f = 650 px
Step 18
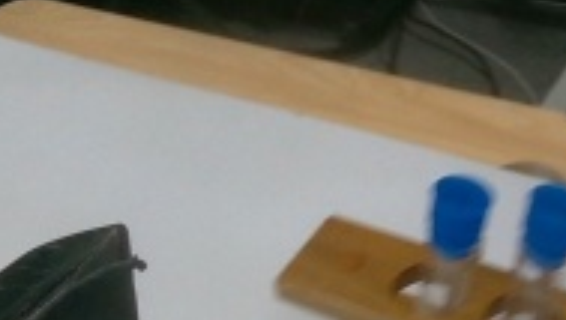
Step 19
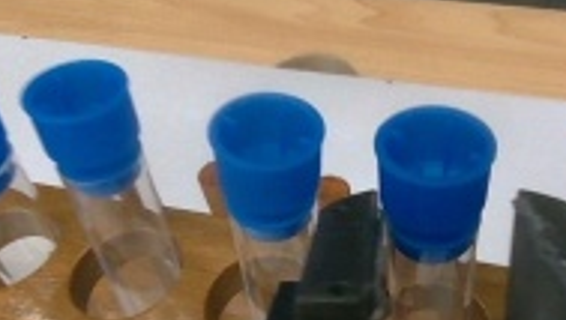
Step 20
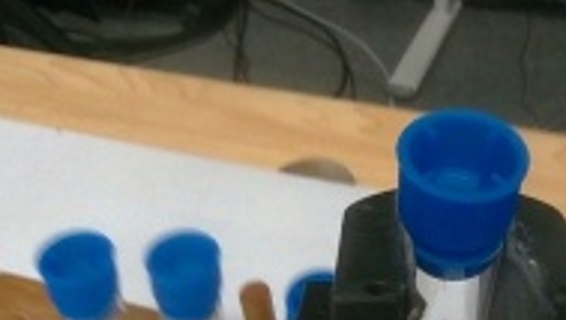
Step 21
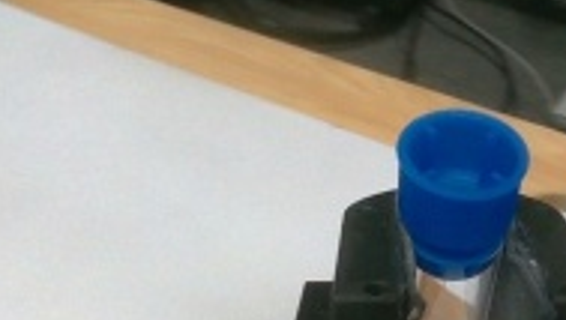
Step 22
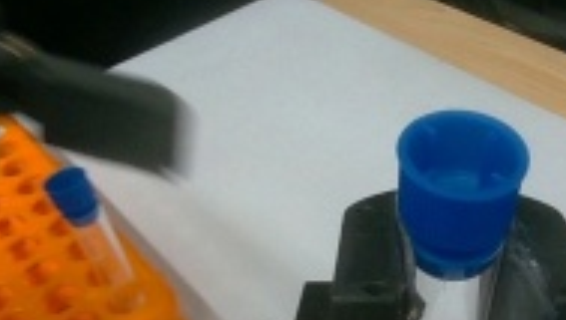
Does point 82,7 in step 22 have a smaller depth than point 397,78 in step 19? no
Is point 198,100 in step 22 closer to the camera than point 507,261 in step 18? no
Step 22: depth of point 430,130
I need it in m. about 0.070 m
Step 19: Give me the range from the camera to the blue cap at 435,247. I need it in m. about 0.079 m
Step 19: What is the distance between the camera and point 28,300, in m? about 0.134 m
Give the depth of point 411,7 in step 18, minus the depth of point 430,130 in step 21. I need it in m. 1.911 m
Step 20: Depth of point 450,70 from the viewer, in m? about 1.556 m
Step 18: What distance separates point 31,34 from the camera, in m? about 0.636 m
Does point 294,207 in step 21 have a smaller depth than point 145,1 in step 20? yes
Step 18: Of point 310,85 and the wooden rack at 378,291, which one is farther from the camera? point 310,85
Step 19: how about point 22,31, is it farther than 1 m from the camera no
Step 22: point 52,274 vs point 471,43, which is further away point 471,43
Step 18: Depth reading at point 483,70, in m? about 1.672 m
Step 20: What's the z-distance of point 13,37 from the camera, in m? about 1.657 m
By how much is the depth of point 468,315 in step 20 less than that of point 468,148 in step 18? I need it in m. 0.333 m
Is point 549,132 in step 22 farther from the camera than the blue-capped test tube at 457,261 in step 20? yes
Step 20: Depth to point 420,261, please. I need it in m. about 0.076 m
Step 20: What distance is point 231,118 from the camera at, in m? about 0.439 m
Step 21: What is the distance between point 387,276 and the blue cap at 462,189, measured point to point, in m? about 0.013 m
